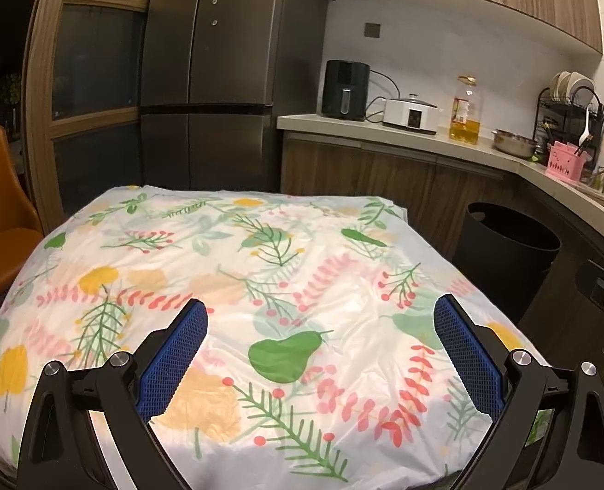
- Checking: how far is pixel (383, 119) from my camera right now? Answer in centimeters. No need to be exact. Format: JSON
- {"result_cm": 131}
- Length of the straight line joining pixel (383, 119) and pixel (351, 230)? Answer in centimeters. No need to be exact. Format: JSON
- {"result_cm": 105}
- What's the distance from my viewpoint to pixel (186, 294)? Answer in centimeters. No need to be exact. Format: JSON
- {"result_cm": 32}
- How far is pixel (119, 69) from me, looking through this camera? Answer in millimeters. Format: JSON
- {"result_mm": 952}
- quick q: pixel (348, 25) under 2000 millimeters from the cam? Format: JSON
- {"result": true}
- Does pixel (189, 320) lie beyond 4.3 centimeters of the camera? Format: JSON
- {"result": true}
